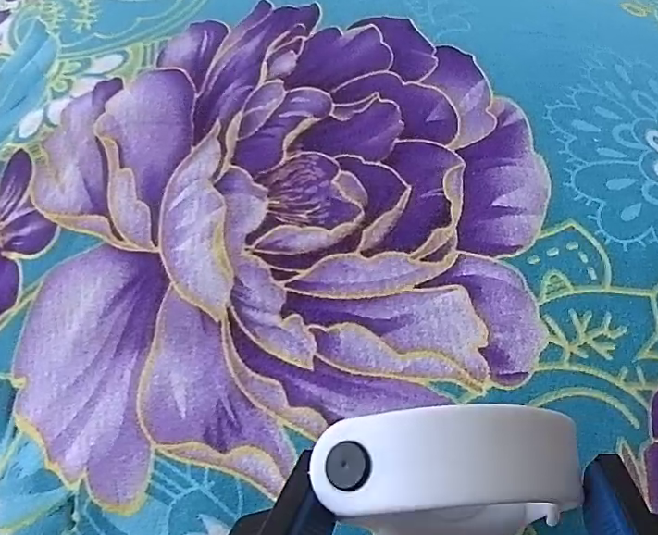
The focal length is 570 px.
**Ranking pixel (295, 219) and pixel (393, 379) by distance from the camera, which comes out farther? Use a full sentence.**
Of pixel (295, 219) and pixel (393, 379), the one with the larger depth is pixel (295, 219).

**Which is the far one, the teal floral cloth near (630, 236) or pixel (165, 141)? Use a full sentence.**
Out of the teal floral cloth near (630, 236) and pixel (165, 141), the one further from the camera is pixel (165, 141).

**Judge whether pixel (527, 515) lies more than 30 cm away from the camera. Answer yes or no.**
no

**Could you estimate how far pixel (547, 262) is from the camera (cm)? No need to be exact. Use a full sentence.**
Seen from the camera, pixel (547, 262) lies at a depth of 18 cm.

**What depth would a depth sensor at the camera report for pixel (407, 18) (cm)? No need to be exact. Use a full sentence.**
Measured from the camera, pixel (407, 18) is 24 cm away.

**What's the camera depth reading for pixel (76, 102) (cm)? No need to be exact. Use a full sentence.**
Measured from the camera, pixel (76, 102) is 22 cm away.

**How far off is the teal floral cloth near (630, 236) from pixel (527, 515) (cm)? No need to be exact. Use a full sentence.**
Between pixel (527, 515) and the teal floral cloth near (630, 236), the distance is 11 cm.

